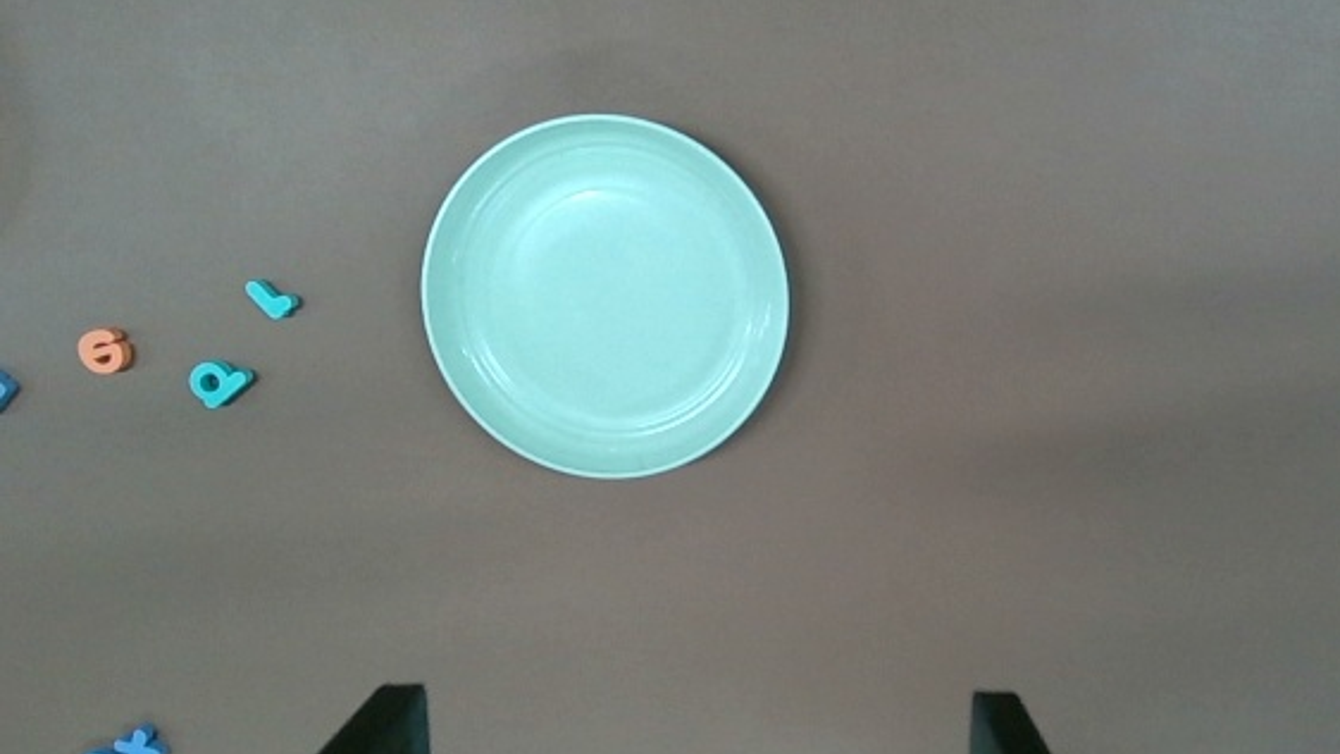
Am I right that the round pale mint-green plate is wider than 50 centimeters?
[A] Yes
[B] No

[B] No

